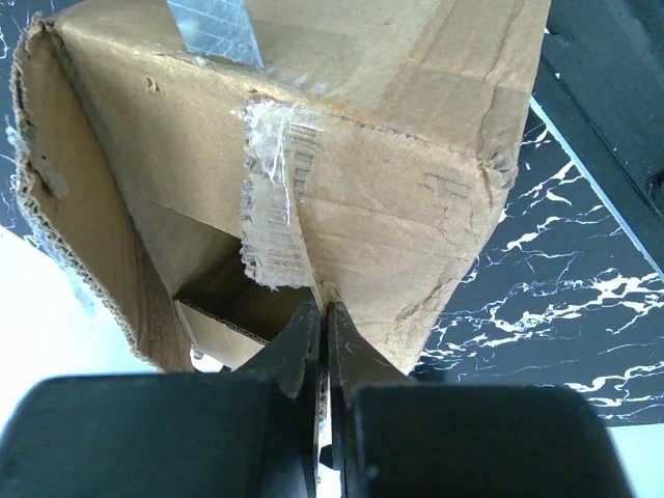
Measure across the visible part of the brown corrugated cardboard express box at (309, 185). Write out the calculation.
Real span ≈ 13.9 cm
Edge pixels: (19, 185), (510, 185)
Span in the image = 510 - 19 = 491 px
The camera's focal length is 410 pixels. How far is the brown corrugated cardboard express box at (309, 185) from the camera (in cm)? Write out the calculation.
Distance = focal length · real span / span in the image = 410 · 13.9 / 491 = 11.6 cm
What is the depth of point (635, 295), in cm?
36.6
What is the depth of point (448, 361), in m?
0.54
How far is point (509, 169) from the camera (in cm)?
10.0
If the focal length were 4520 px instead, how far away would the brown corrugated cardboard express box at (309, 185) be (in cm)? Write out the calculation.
Distance = focal length · real span / span in the image = 4520 · 13.9 / 491 = 128.0 cm
